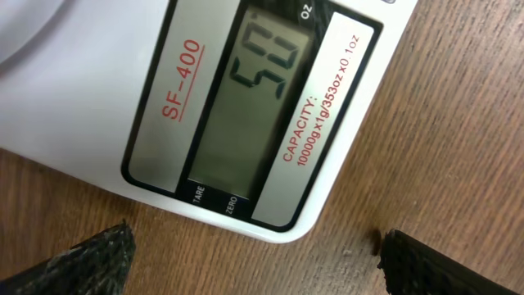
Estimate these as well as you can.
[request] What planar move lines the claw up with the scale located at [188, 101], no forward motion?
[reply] 2 cm left and 5 cm up.
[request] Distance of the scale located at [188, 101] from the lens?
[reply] 7 cm or so.
